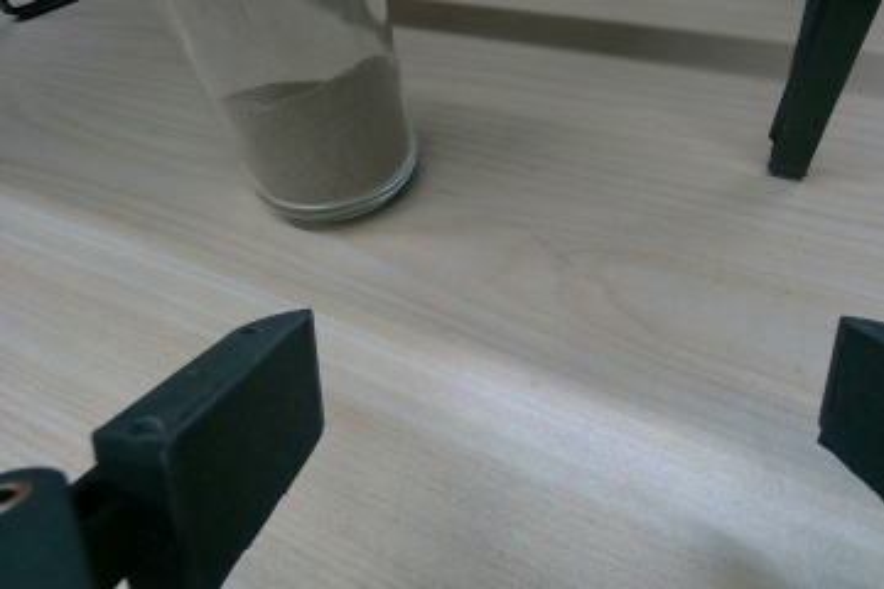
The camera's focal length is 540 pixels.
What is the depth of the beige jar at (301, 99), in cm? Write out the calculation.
Actual size ~ 7.8 cm
Opposite edges: (221, 117), (399, 79)
Size in pixels = sqrt((399 - 221)**2 + (117 - 79)**2) = 182 px
Depth = focal length * actual size / size in pixels = 540 * 7.8 / 182 = 23.1 cm
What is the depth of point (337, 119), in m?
0.228
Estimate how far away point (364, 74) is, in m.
0.225
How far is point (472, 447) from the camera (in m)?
0.183
